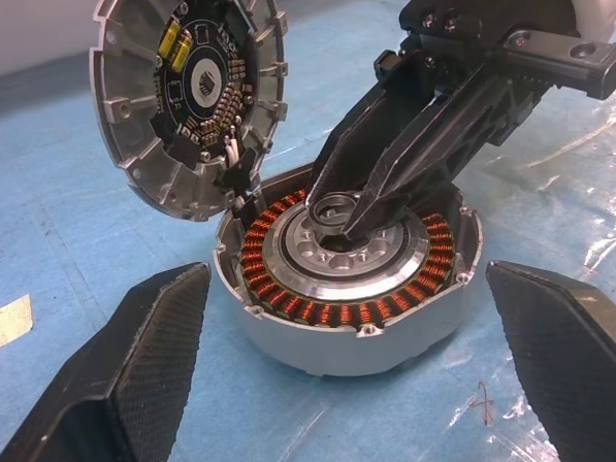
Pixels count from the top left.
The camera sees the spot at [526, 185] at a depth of 22.1 cm.
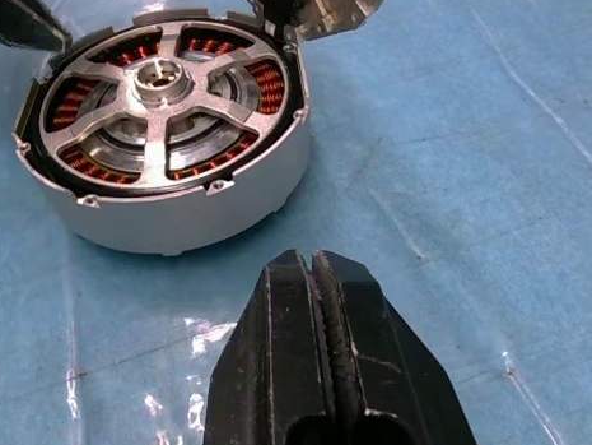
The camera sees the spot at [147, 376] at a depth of 14.3 cm.
